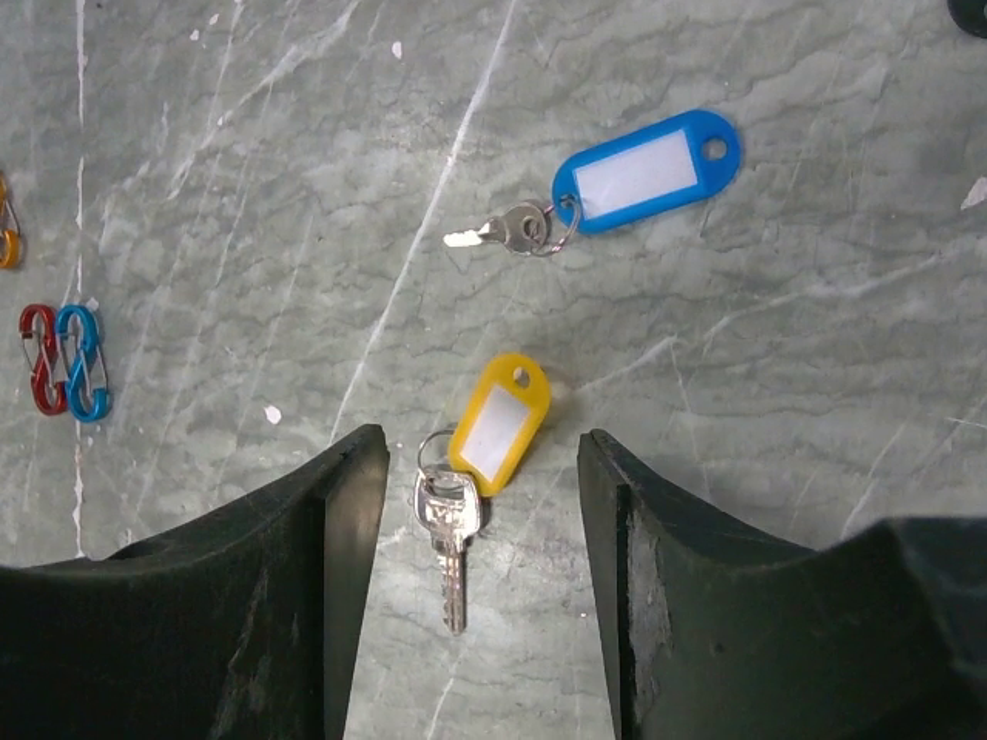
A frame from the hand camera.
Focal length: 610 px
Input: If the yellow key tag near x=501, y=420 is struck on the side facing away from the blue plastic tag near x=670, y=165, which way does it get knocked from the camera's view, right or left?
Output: right
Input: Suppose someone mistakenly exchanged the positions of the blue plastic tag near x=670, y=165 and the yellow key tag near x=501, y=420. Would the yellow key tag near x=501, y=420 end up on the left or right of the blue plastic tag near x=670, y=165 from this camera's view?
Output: right
